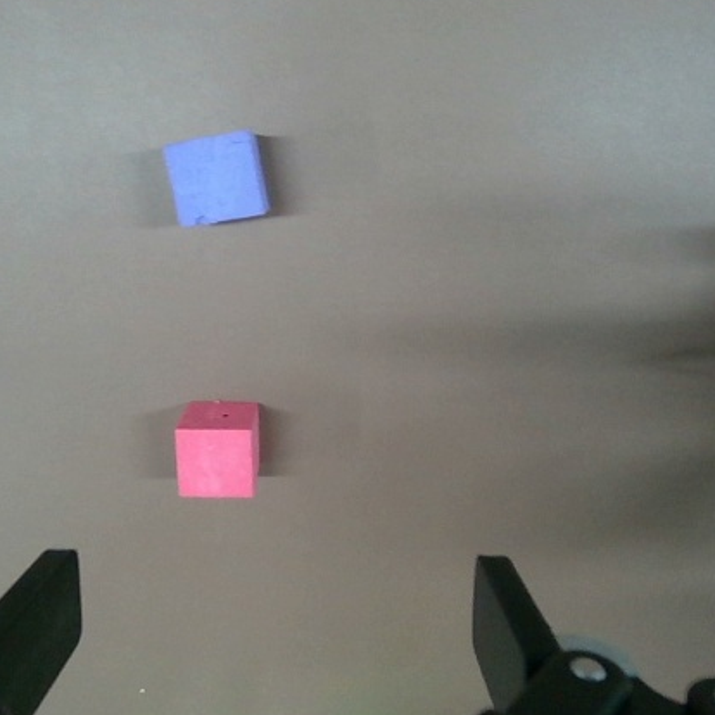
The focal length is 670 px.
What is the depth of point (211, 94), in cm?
51.4
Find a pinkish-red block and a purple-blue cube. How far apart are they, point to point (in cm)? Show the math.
Pinkish-red block: pixel (216, 432), depth ≈ 52.2 cm
Purple-blue cube: pixel (216, 173), depth ≈ 47.3 cm
Difference in the image plane ≈ 19.0 cm
Depth difference = 52.2 - 47.3 = 4.9 cm
Total distance = √(difference in the image plane² + depth difference²) = √(19.0² + 4.9²) = 19.6 cm
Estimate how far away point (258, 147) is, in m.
0.524
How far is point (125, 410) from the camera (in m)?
0.579
